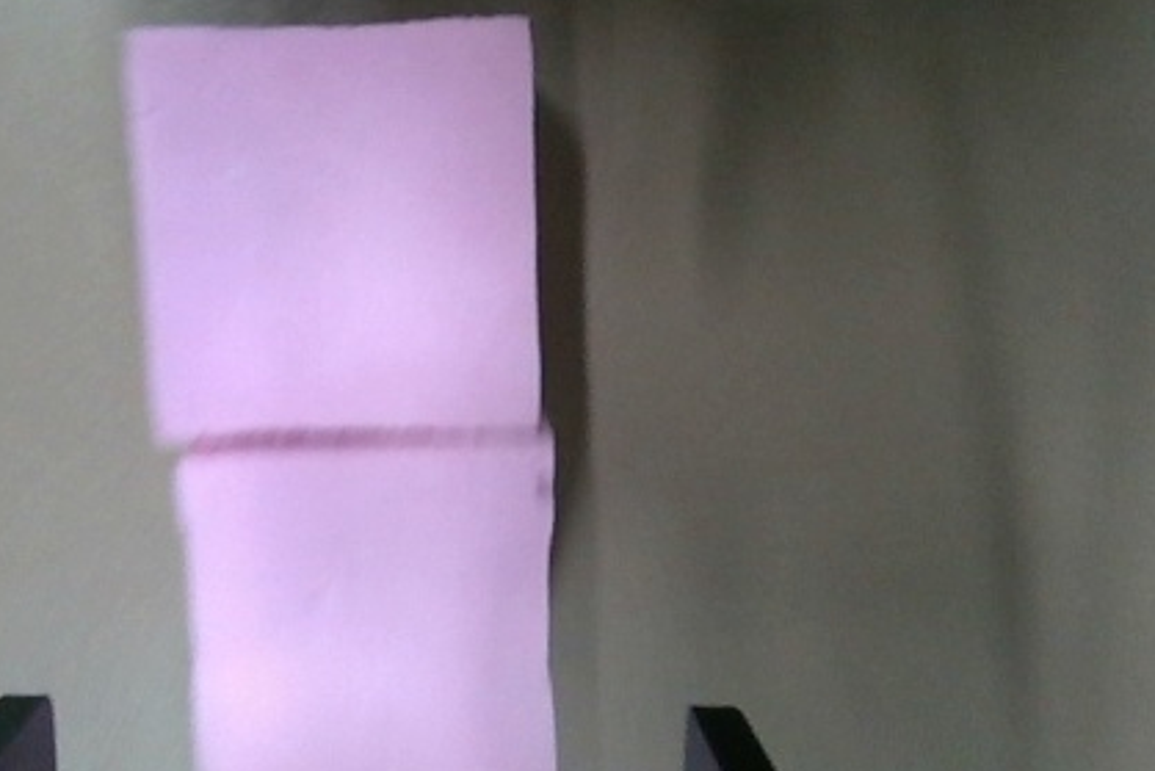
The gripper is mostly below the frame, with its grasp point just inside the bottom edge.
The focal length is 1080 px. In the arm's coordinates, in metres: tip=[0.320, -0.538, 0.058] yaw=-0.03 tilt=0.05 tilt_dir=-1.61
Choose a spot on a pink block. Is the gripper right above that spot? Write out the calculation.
Pink block: at (366, 578)
Where the gripper would land: (375, 733)
Error right in the picture ~ -0.001 m
Error up in the picture ~ 0.027 m
Picture right, in the arm's axes = (cos(yaw), sin(yaw)) = (cos(-0.03), sin(-0.03)) = (1.000, -0.030)
Picture up, in the arm's axes = (-sin(yaw), cos(yaw)) = (0.030, 1.000)
Move = error right * picture right + error up * picture up = -0.001 * (1.000, -0.030) + 0.027 * (0.030, 1.000) = (0.000, 0.027) m
Goal = tip + move = (0.320, -0.538) + (0.000, 0.027) = (0.320, -0.511) m
Length of the move = sqrt(0.000**2 + 0.027**2) = 0.027 m
Lined up (within 0.02 m)? 0.027 >= 0.02, so no
